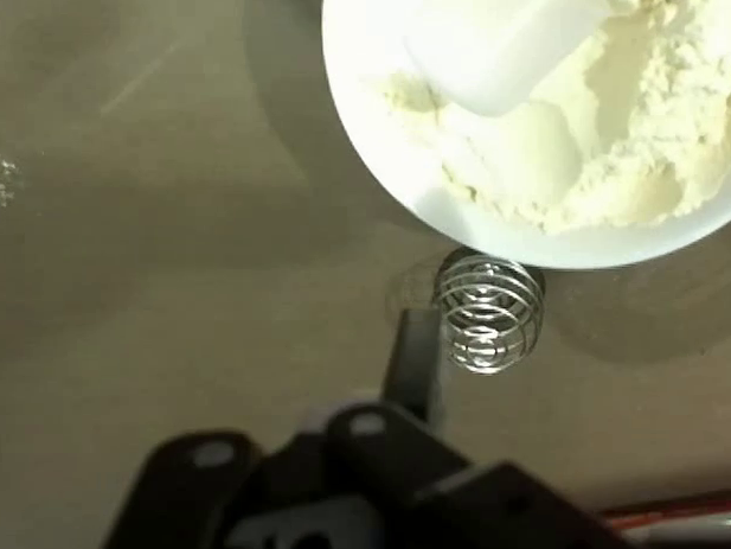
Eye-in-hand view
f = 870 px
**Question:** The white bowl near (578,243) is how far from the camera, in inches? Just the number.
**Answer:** 13

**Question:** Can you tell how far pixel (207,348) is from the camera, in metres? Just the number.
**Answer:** 0.46

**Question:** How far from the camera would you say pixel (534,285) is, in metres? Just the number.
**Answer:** 0.40

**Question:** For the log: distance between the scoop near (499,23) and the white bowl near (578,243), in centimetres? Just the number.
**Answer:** 9

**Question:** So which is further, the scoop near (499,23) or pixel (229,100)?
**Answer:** pixel (229,100)

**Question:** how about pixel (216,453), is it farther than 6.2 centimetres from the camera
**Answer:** yes

